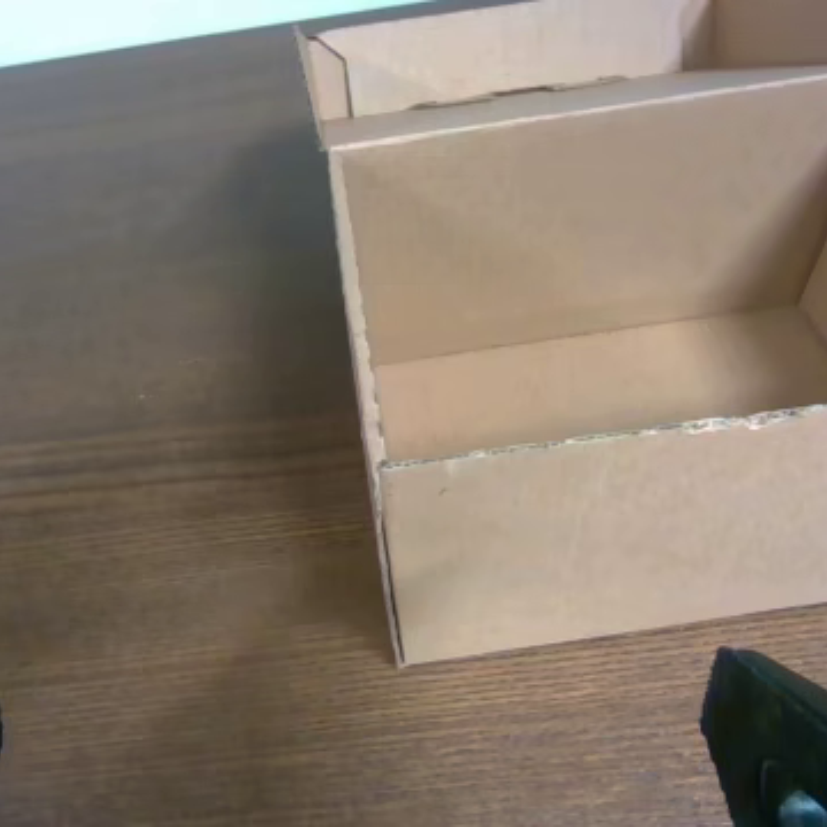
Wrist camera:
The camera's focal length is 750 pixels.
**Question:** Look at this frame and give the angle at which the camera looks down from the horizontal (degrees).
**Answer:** 50

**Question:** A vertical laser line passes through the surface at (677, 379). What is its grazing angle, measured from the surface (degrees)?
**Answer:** 89

